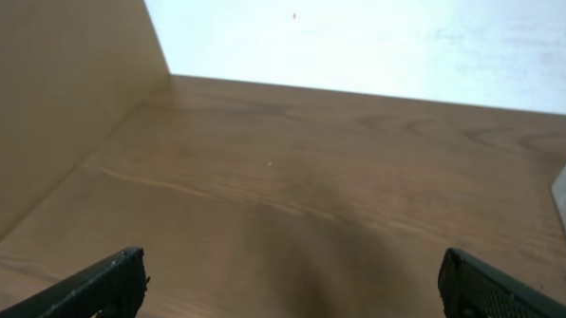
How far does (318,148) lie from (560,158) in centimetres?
41.9

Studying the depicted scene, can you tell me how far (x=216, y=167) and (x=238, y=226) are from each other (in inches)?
5.46

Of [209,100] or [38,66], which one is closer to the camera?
[38,66]

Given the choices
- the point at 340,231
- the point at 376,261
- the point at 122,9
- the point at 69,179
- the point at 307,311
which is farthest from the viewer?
the point at 122,9

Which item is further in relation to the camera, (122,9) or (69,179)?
(122,9)

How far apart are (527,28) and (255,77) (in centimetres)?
54.1

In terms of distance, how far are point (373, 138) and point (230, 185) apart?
28.5 cm

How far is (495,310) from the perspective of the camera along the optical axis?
68 mm

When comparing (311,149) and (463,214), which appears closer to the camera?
(463,214)

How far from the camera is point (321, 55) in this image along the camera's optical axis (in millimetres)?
660

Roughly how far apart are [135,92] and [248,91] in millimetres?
263

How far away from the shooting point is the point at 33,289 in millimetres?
430

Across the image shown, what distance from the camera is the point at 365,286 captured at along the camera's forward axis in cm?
39.8

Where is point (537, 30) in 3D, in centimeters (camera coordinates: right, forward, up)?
(42.8, 50.5, 21.6)

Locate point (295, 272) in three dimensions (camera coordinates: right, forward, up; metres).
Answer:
(0.017, 0.418, -0.154)

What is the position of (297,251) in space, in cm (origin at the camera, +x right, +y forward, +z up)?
(2.1, 44.0, -13.1)

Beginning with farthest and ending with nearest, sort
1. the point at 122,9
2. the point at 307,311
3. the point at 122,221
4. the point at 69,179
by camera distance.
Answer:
the point at 122,9, the point at 69,179, the point at 122,221, the point at 307,311

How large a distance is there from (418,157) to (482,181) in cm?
10.8

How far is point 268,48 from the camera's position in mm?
689

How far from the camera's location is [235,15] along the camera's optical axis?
65.5 centimetres

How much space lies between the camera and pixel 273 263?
43.0 centimetres

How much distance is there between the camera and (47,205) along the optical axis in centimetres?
53.6

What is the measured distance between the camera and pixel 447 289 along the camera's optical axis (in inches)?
3.49
